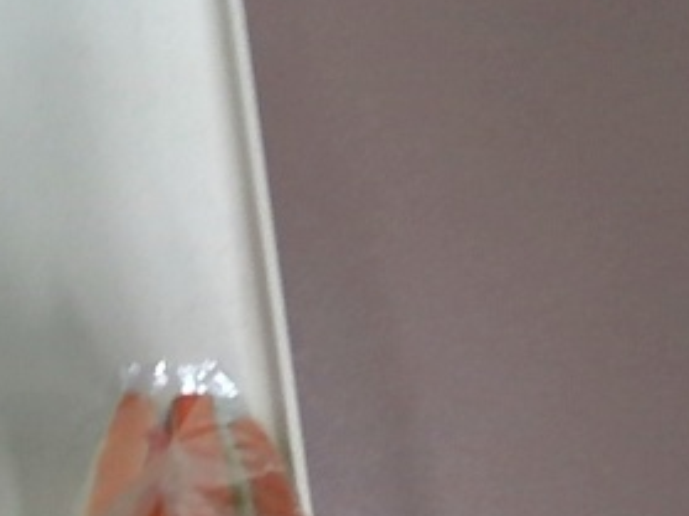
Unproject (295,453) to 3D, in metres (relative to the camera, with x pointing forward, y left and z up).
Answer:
(0.258, 0.014, -0.054)

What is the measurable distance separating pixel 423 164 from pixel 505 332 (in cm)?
5.4

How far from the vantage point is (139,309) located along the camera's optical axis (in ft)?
0.84

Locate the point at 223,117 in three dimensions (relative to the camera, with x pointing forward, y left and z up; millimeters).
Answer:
(270, 34, 39)

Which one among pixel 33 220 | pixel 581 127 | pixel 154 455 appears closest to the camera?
pixel 154 455

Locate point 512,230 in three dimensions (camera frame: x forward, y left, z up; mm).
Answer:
(286, -48, 7)

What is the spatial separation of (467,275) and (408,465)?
2.25 inches

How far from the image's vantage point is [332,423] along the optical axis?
265mm

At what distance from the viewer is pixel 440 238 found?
28.0 centimetres

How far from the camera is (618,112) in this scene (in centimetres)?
29.9

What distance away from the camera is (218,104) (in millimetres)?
271

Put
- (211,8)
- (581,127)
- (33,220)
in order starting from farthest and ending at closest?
(581,127) → (211,8) → (33,220)

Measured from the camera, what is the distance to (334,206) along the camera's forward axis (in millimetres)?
275

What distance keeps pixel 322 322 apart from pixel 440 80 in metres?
0.08

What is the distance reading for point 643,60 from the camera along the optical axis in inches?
11.94

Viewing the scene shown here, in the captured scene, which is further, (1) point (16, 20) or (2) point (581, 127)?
(2) point (581, 127)

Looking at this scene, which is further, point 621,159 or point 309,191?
point 621,159

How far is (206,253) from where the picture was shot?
263mm

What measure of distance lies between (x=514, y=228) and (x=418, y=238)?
0.095 ft

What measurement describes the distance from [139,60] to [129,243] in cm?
5.1

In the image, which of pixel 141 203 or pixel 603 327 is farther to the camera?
pixel 603 327

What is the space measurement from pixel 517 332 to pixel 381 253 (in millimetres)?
46

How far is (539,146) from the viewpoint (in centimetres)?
29.2
